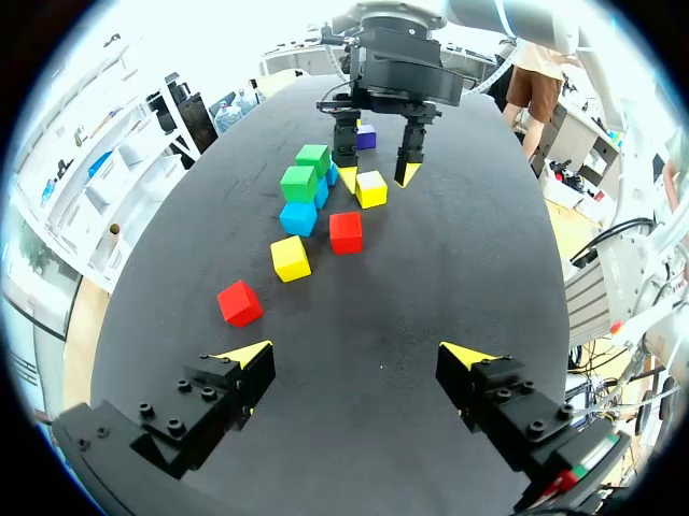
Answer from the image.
### Give the depth of the outer red cube at 239,302 relative to the camera. Use mm. Format: JSON
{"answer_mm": 187}

### Say the depth of the point at 492,137. Use mm. Format: JSON
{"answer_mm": 357}

### The point at 256,147 vs the point at 366,97: is the first one farther from the camera? Format: JSON
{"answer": true}

### Which is the closer of the two, the point at 408,108 or the point at 391,206? Format: JSON
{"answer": "point at 408,108"}

